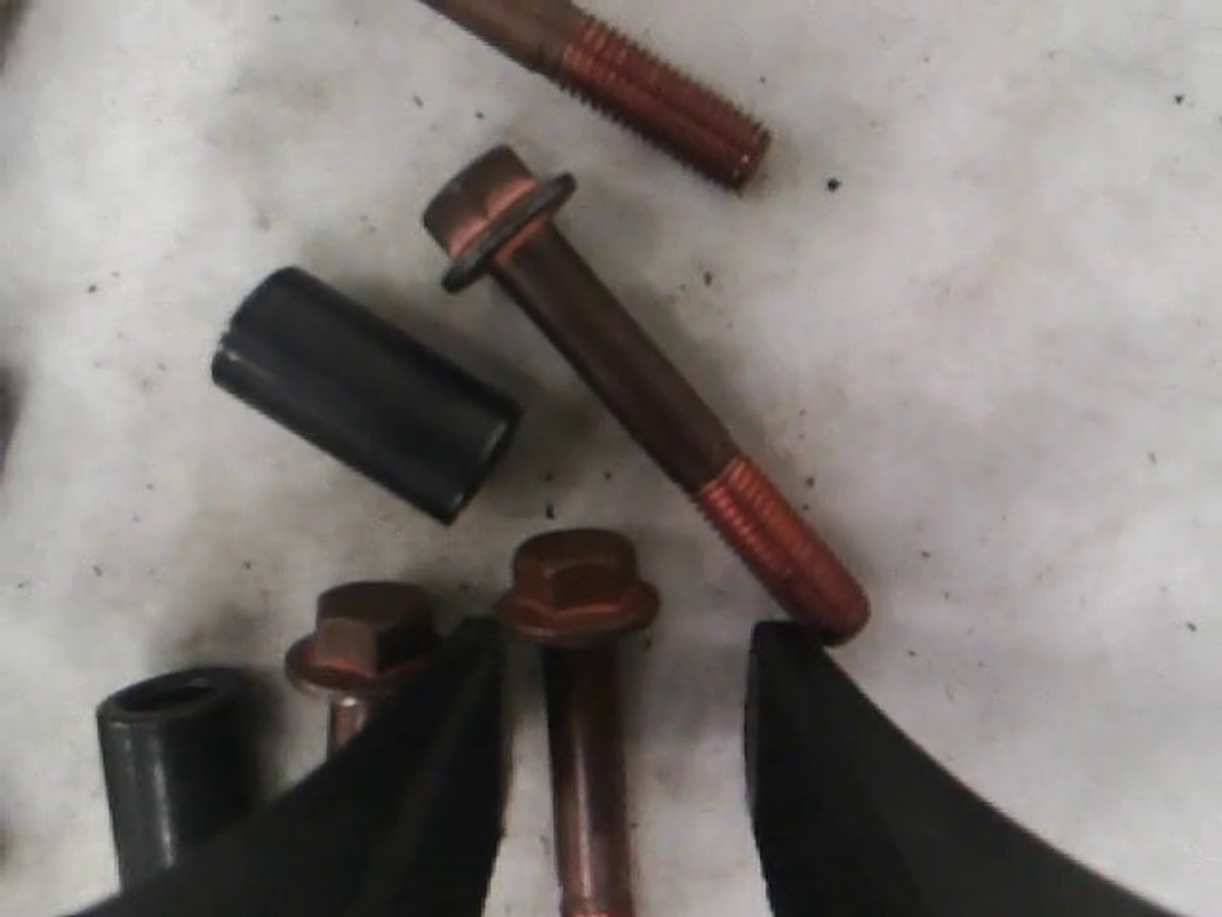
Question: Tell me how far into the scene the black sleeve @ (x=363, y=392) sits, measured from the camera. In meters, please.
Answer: roughly 0.111 m

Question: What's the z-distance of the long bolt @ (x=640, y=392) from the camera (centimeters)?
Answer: roughly 11.5 cm

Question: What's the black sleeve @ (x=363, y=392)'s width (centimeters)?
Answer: roughly 1.7 cm

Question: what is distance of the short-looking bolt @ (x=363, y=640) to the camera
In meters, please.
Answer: roughly 0.113 m

